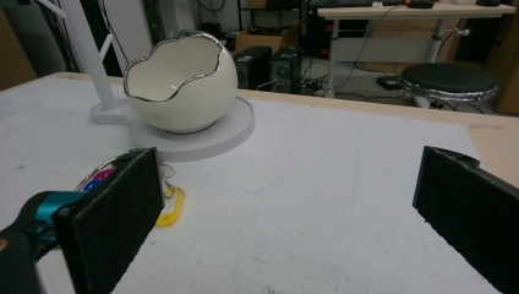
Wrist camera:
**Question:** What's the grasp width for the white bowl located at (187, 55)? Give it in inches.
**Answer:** 4.7 inches

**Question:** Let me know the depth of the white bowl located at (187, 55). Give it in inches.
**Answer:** 13.8 inches

